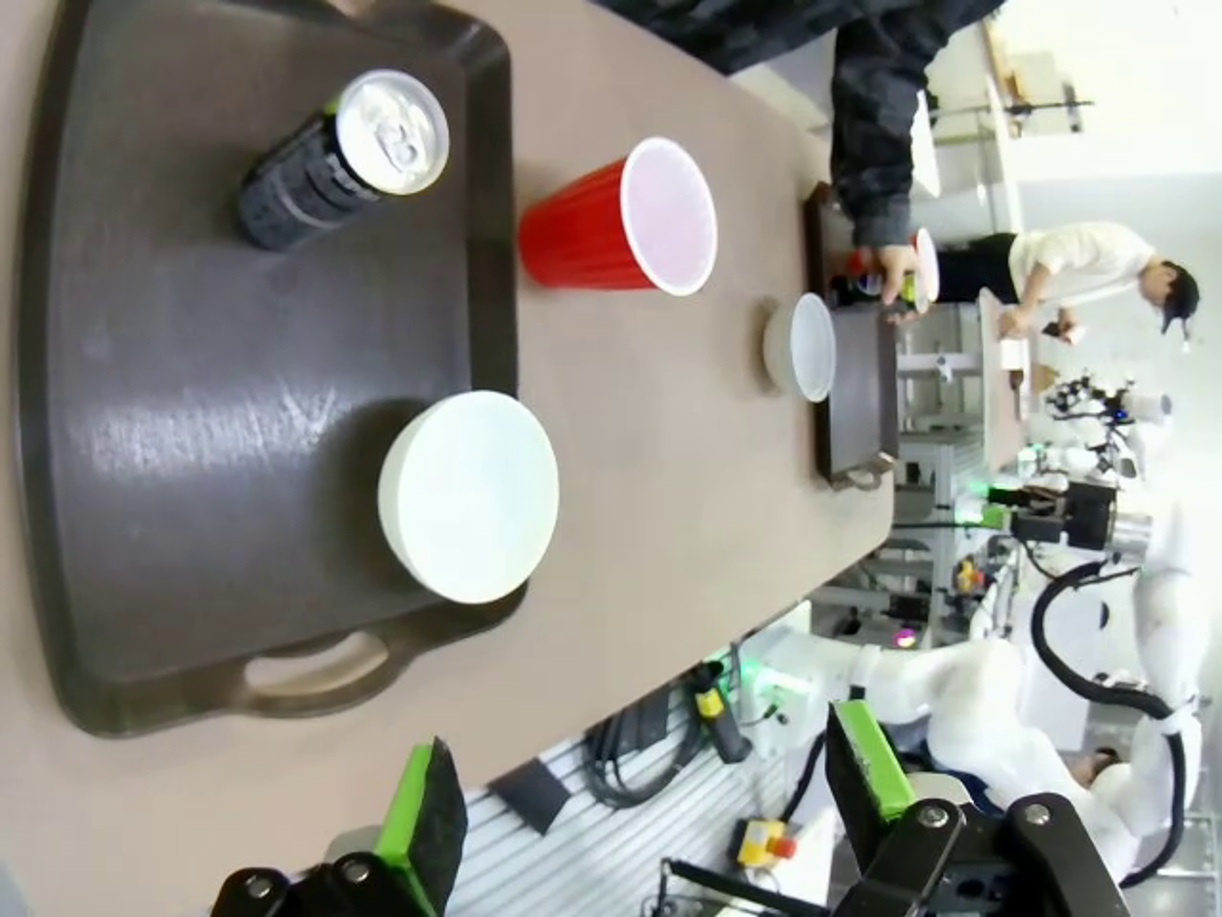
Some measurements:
Q: Depth-wise, the black can seen at (x=375, y=148) or the red cup seen at (x=659, y=201): which comes first? Answer in a sentence.
A: From the camera's viewpoint, the closer of the black can seen at (x=375, y=148) and the red cup seen at (x=659, y=201) is the black can.
Q: Estimate the camera's range to the smooth matt bowl seen at (x=468, y=488). Answer in a sentence.
A: From where the picture was taken, the smooth matt bowl seen at (x=468, y=488) is about 14.6 inches away.
Q: What's your best estimate of how long the red cup seen at (x=659, y=201) is? Answer in a sentence.
A: End to end, the red cup seen at (x=659, y=201) spans about 4.9 inches.
Q: The red cup seen at (x=659, y=201) from the smooth matt bowl seen at (x=468, y=488), distance? Answer in a sentence.
A: The vector from the red cup seen at (x=659, y=201) to the smooth matt bowl seen at (x=468, y=488) has a length of 9.1 inches.
